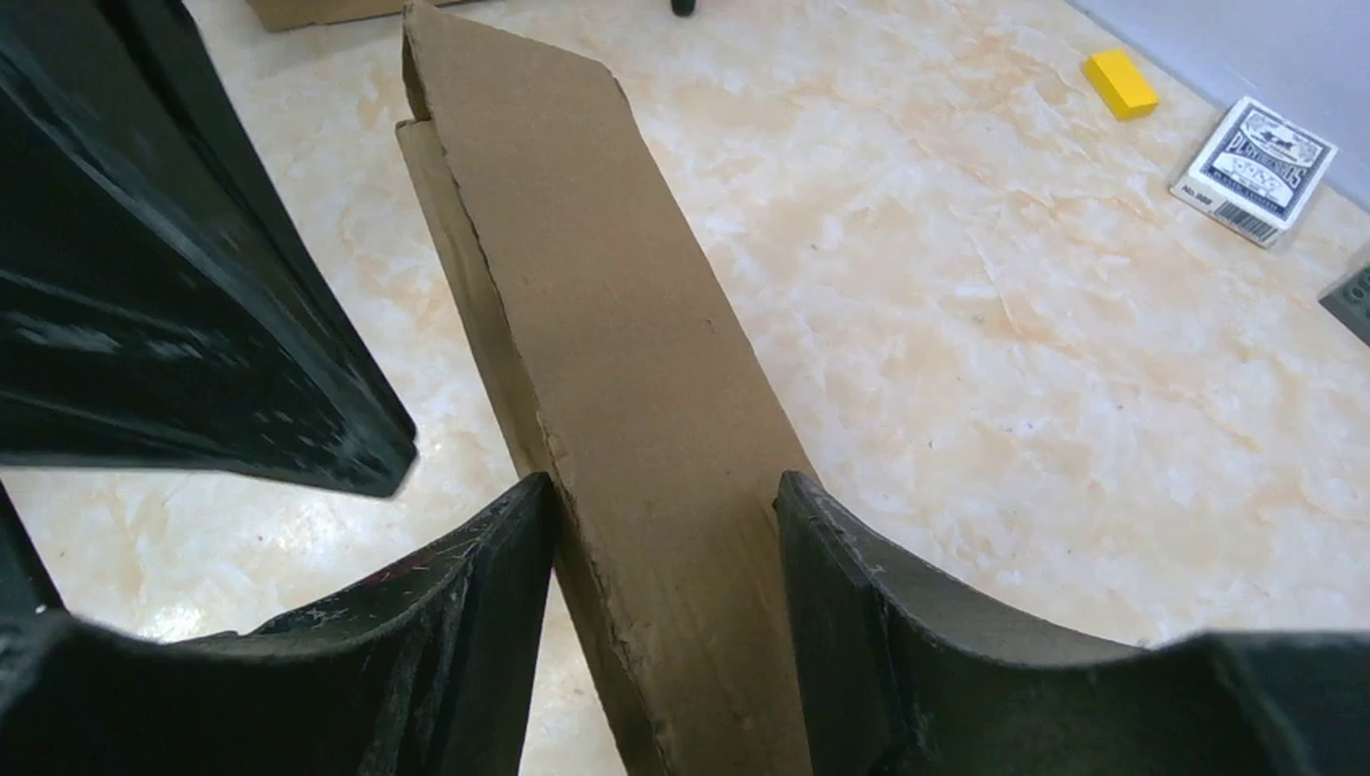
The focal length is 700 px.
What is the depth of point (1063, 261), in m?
0.412
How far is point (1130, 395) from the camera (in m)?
0.378
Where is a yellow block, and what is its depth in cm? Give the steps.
Pixel: (1120, 81)
Edges: (1097, 52), (1143, 116)
Size in pixels = sqrt((1143 - 1097)^2 + (116 - 52)^2) = 79 px
True size: about 5.5 cm
Distance from the camera = focal length * true size / size in pixels = 700 * 5.5 / 79 = 48.7 cm
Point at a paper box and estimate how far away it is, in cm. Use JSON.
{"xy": [630, 404], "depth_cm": 14.8}
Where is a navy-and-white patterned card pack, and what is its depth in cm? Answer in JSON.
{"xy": [1256, 167], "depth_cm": 42.7}
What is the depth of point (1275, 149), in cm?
43.3
